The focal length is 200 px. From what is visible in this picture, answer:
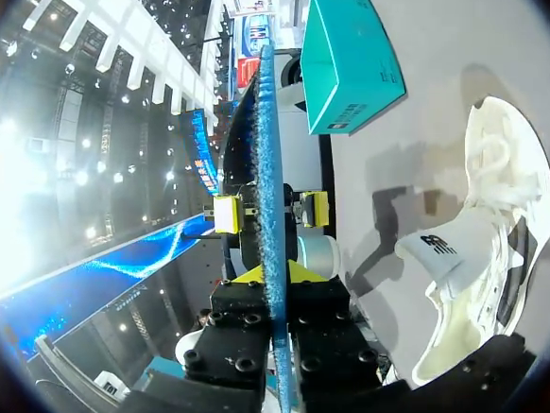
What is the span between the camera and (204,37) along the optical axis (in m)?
5.679

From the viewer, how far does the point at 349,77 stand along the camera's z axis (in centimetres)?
26.3

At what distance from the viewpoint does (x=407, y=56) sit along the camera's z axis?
0.218 metres

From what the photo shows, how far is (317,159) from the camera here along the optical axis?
2586mm

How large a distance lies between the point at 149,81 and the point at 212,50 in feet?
10.098

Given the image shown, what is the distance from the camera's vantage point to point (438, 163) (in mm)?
228

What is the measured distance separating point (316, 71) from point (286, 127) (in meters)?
2.013

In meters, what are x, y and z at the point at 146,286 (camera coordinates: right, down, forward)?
(-3.878, 2.527, 4.843)

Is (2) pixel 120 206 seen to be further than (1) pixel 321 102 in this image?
Yes

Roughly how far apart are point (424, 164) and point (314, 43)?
0.508 meters

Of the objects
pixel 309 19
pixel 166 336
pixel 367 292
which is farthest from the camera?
pixel 166 336

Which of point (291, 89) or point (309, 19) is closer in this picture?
point (309, 19)

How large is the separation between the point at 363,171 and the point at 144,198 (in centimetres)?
628.1

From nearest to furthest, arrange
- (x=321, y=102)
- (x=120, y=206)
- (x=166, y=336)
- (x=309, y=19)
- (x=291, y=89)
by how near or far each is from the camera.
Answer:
(x=309, y=19)
(x=321, y=102)
(x=291, y=89)
(x=120, y=206)
(x=166, y=336)

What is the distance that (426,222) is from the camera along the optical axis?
0.895ft

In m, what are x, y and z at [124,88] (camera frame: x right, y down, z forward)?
(-4.300, -3.170, 3.675)

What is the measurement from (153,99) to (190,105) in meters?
1.796

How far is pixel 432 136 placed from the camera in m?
0.229

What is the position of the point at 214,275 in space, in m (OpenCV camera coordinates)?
(-2.167, 2.485, 6.637)

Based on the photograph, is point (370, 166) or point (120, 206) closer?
point (370, 166)

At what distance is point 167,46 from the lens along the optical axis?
4.584 metres

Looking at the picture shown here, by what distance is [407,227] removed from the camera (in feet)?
1.102

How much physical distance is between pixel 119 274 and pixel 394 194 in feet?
18.632
